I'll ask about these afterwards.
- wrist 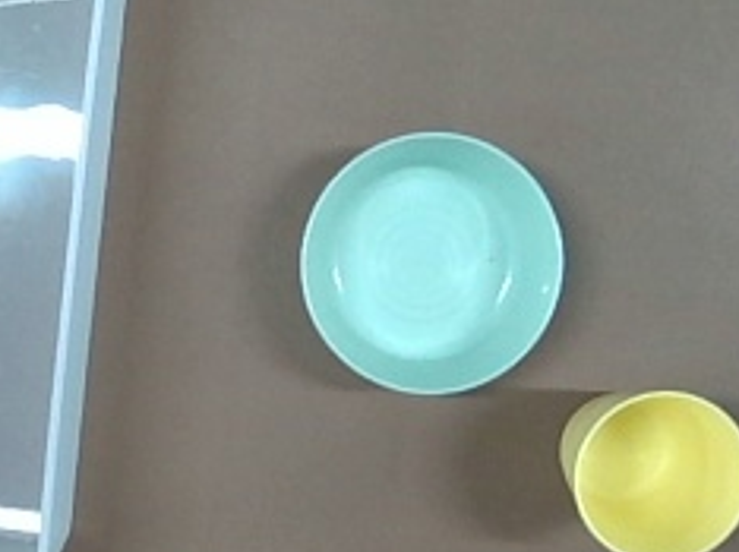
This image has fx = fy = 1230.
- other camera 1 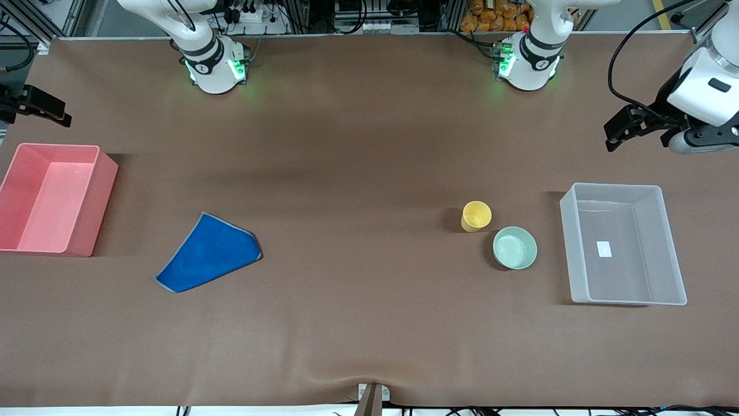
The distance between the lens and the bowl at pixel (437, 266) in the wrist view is 605 millimeters.
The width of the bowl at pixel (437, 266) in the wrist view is 122 millimeters.
